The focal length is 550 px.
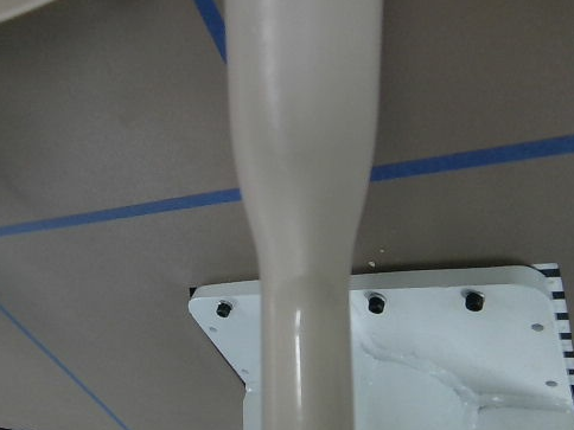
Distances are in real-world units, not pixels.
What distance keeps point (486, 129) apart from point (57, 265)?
0.377m

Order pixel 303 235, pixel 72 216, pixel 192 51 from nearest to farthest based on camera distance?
pixel 303 235 < pixel 192 51 < pixel 72 216

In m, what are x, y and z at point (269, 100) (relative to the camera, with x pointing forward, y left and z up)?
(0.139, 0.004, 0.029)

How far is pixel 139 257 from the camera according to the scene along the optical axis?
1.420ft

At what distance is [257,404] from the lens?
47.4 centimetres

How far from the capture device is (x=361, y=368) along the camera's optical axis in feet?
1.282

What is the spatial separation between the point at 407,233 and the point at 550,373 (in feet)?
0.446

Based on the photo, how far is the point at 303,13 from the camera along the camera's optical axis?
147 millimetres

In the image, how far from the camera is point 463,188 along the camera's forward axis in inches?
11.67

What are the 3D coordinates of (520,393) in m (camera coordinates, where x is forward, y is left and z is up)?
(0.386, -0.159, -0.123)

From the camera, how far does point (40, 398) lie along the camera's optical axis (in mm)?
733

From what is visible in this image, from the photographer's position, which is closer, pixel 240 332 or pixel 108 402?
pixel 240 332

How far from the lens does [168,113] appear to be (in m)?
0.319

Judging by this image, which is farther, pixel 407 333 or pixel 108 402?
pixel 108 402

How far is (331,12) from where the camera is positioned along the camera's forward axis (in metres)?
0.148

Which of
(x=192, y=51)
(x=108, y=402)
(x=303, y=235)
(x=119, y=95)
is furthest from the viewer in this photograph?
(x=108, y=402)

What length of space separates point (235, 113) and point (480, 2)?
13.8cm

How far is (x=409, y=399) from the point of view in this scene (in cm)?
38.0

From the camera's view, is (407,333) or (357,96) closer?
(357,96)

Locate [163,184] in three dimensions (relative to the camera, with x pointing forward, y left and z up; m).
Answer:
(0.364, 0.083, 0.021)

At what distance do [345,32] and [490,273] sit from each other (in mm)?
221

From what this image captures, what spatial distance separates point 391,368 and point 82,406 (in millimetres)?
482

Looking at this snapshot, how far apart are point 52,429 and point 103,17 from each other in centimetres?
72.6
